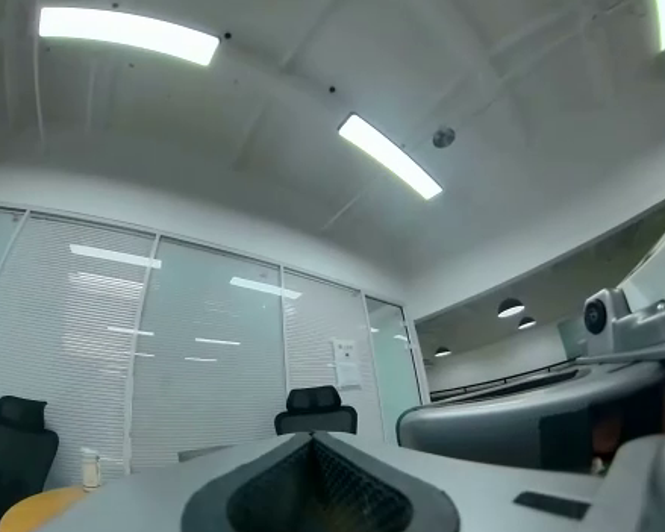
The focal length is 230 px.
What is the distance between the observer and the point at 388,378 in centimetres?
234.5

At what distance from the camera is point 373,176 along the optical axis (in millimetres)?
2842

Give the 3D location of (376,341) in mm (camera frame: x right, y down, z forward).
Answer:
(516, 849, 2498)

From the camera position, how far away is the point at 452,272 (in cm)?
305.1

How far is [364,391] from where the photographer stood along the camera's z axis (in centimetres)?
197.9

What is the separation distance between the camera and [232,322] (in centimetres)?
153.9

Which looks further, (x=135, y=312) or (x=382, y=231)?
(x=382, y=231)

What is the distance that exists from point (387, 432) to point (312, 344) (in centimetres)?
125.0

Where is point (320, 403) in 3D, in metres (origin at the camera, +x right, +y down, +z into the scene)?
(-0.062, 0.864, 1.265)

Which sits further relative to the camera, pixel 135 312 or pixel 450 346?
pixel 450 346

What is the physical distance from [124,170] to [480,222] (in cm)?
410.2

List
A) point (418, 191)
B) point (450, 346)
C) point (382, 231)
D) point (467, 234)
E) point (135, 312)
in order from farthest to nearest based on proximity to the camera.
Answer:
point (450, 346) → point (382, 231) → point (467, 234) → point (418, 191) → point (135, 312)

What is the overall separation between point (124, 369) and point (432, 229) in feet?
12.93

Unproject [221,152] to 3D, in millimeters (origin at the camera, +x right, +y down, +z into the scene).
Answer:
(-1180, -1313, 2325)

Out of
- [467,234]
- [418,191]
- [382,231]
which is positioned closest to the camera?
[418,191]

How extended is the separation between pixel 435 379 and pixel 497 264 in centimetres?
462.3

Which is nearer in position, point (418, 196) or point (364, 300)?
point (364, 300)

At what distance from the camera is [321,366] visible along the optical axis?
6.002 ft

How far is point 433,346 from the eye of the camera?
18.120 ft

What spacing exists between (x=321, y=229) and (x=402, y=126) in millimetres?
1472

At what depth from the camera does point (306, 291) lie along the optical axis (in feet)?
7.15

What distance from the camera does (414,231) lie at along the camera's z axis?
3625mm

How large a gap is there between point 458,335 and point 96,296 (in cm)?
646.3
